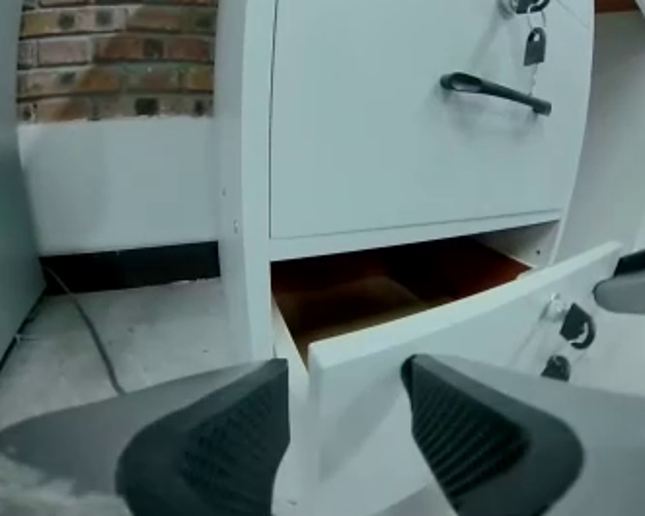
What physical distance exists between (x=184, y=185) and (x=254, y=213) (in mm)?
496

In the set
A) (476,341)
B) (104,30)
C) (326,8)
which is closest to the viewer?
(326,8)

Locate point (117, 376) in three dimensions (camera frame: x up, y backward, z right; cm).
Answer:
(-17.8, -37.5, -29.2)

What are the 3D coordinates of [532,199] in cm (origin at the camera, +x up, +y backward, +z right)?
(4.5, -21.1, 17.7)

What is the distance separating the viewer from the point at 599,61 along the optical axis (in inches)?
16.97

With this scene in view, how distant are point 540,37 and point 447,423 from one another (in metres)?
0.200

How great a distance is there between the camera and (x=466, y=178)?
0.558 feet

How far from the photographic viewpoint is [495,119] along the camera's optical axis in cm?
16.0

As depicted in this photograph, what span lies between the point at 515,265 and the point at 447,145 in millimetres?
228

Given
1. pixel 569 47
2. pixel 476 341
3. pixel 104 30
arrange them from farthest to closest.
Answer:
pixel 104 30 > pixel 569 47 > pixel 476 341

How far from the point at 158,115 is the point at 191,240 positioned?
0.263 meters

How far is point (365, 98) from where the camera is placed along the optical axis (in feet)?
0.412

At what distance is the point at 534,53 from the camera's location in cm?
12.0

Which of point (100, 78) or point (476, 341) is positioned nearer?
point (476, 341)

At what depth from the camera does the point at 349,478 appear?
143 mm

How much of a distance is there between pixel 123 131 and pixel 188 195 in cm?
17.8

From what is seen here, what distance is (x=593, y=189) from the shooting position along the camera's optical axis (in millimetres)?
540

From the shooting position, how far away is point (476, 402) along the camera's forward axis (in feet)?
0.251

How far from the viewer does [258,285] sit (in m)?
0.147

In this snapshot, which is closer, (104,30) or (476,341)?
(476,341)

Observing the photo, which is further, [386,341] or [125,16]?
[125,16]

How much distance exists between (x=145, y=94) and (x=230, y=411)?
2.051ft

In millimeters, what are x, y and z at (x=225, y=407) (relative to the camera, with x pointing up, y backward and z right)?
(-44, -81, -28)
